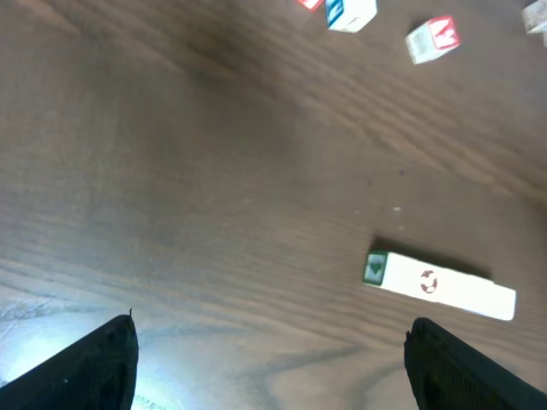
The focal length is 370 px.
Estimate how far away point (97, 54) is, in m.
0.262
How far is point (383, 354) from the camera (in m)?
0.328
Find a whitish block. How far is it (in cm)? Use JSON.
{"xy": [423, 280], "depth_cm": 31.1}
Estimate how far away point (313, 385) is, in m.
0.303
